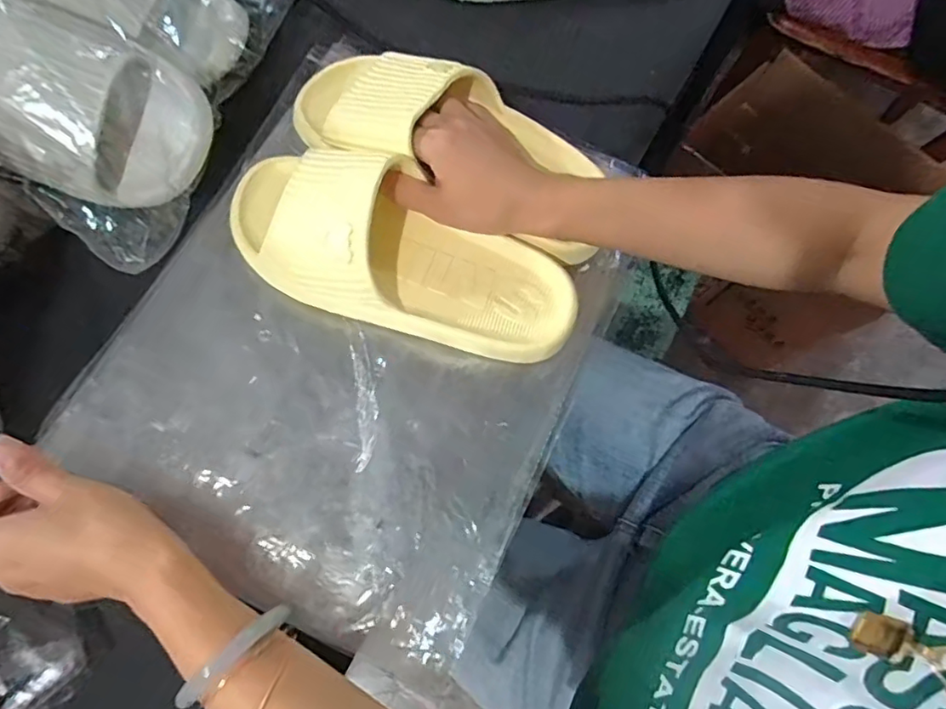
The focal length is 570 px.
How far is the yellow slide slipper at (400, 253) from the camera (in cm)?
37.8
